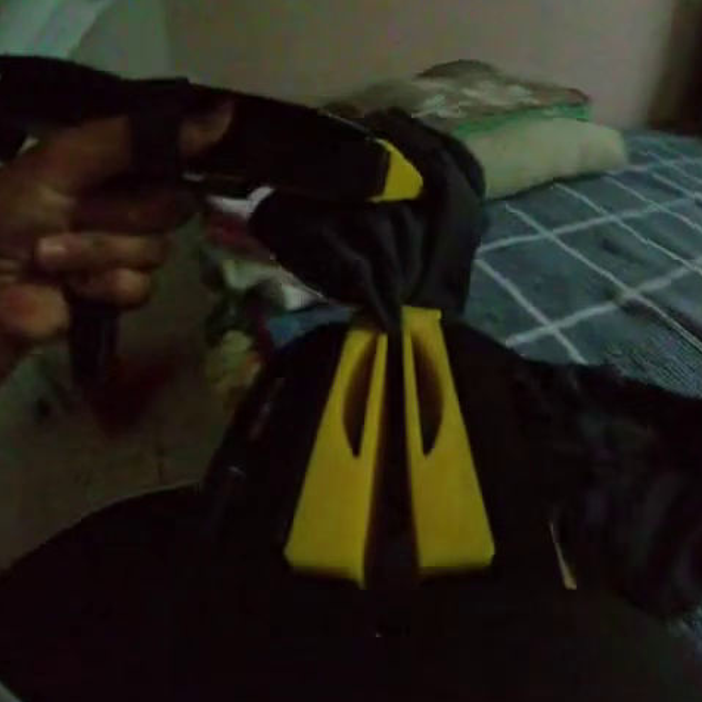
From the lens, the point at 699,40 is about 0.975 m away.
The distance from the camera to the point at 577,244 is 0.583 m.
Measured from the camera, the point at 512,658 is 0.042 m away.
